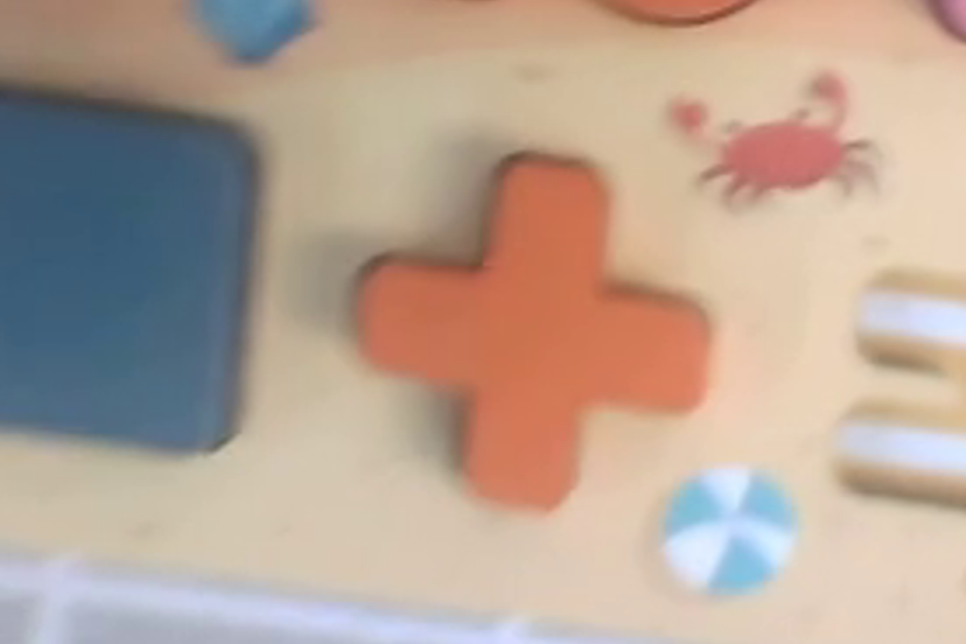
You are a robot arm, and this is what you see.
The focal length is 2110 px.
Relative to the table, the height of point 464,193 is 0.000 meters.
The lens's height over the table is 0.211 meters.
